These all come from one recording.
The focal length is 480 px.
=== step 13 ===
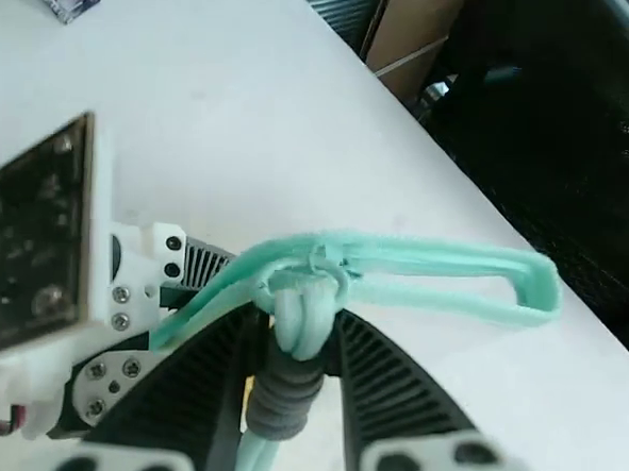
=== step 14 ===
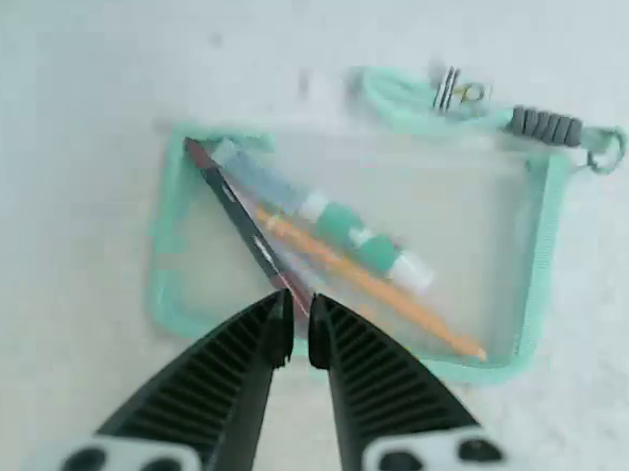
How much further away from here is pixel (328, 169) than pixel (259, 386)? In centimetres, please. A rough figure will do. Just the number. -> 18
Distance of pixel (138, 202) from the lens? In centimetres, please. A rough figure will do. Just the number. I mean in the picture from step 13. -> 37
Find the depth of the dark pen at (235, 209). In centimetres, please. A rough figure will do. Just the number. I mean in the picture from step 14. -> 29
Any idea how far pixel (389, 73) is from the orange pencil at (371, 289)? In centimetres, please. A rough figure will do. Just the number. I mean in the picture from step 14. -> 13
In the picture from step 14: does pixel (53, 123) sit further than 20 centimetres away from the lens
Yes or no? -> Yes.
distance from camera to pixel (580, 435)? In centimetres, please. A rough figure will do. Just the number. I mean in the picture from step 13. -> 41
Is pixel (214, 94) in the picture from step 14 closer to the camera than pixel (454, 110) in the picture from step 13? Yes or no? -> Yes.
